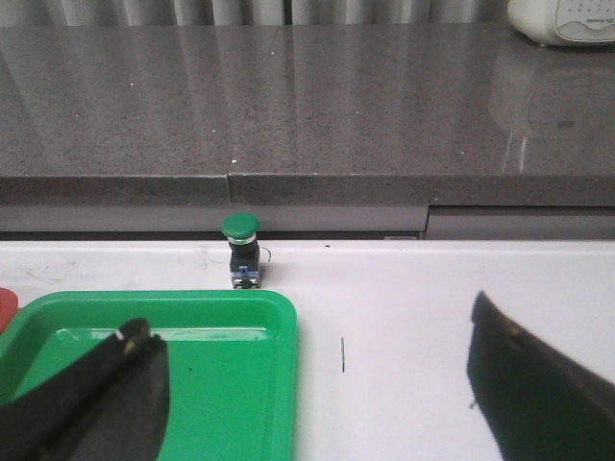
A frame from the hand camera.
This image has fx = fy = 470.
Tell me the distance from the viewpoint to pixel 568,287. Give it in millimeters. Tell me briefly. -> Roughly 492 mm.
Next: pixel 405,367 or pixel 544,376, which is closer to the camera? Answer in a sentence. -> That's pixel 544,376.
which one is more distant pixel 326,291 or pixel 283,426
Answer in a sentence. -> Pixel 326,291 is further.
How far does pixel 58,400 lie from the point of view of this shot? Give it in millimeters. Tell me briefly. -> Around 78 mm.
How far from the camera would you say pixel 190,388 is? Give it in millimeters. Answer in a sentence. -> Its depth is about 405 mm.
